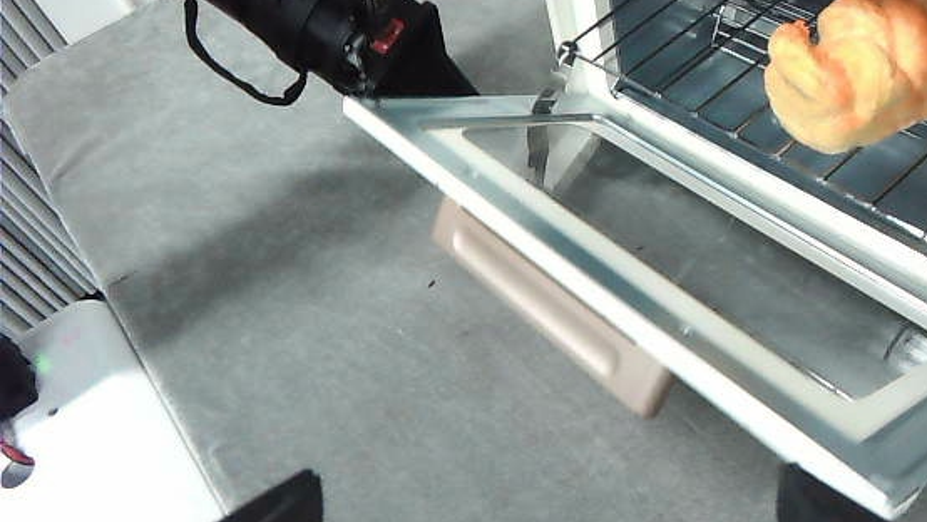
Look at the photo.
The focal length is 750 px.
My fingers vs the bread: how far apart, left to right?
Looks like 13.5 cm to the right.

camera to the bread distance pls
Close to 29.7 cm.

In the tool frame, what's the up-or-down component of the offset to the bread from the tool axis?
Offset is 6.0 cm up.

